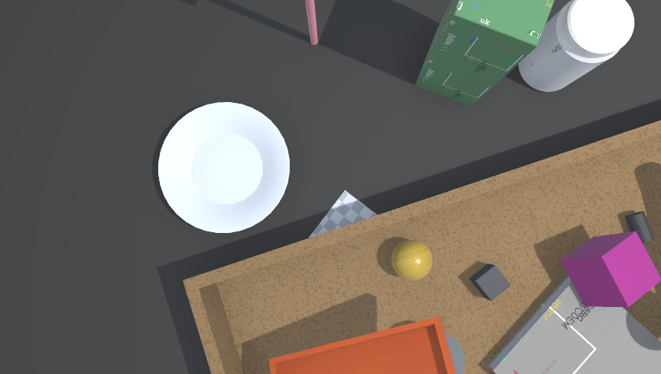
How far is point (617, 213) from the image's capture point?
575 millimetres

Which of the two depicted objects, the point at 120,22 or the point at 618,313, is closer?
the point at 618,313

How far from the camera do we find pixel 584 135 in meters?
0.586

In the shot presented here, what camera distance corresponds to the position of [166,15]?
1.975 feet

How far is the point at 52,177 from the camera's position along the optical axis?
1.926 ft

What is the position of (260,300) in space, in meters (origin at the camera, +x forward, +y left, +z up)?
(0.571, 0.077, -0.125)

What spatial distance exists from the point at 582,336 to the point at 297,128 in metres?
0.378

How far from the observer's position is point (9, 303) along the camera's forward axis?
1.889ft

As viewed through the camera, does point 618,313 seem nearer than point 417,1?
Yes

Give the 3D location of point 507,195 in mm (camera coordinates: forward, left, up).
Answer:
(578, -197, -9)

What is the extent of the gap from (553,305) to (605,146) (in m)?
0.173

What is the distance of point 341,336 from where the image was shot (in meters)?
0.567

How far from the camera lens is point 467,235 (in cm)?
57.4

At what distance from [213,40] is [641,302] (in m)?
0.560

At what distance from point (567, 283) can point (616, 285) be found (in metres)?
0.069

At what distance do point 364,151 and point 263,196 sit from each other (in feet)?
0.408

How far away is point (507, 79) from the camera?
0.592 metres

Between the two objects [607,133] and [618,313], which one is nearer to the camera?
[618,313]

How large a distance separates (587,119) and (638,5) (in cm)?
14.8

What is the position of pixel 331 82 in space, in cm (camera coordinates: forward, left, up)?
(59.3, -0.1, 11.9)

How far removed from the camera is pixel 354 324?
1.862 ft
